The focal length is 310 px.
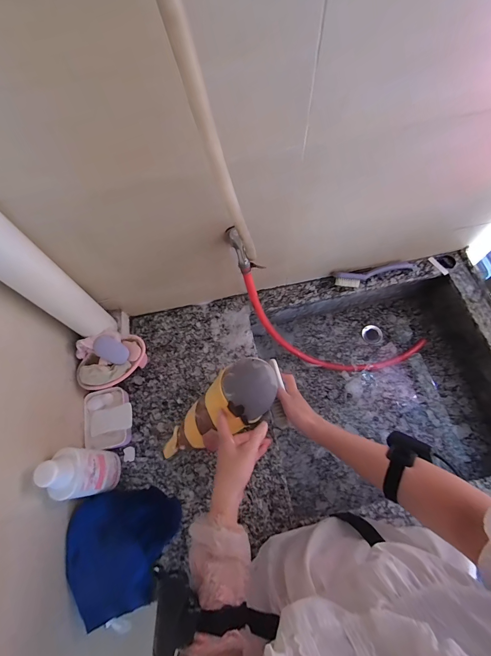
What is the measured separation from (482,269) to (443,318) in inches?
6.41

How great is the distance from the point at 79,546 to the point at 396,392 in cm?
79.9

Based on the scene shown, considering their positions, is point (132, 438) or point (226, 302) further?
point (226, 302)

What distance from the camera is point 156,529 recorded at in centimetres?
61.3

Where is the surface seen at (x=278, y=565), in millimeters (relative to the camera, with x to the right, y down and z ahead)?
(53, 374, 489)

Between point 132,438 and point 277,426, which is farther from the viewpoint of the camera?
point 277,426

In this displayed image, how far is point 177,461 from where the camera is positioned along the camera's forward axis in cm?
66.6

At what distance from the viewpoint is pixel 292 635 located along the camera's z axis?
290mm

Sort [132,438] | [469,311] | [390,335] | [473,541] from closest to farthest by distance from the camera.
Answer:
[473,541] < [132,438] < [469,311] < [390,335]

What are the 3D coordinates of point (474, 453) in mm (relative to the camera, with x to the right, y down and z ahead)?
(585, 320, 792)

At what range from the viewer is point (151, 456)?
0.674 meters

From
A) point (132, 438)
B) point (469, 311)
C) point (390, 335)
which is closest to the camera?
point (132, 438)

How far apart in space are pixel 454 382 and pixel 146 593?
0.875 meters

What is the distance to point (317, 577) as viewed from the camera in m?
0.404

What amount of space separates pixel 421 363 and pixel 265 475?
565 mm

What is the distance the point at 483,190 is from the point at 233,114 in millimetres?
587

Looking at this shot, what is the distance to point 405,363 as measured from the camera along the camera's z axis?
89.4 cm

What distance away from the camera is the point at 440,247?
2.731ft

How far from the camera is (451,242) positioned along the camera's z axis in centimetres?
81.4

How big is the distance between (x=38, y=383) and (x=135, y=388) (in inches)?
7.86

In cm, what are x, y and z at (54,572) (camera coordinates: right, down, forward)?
(-30.7, 39.2, 49.8)

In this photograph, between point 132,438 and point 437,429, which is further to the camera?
point 437,429

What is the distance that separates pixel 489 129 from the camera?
56.3cm
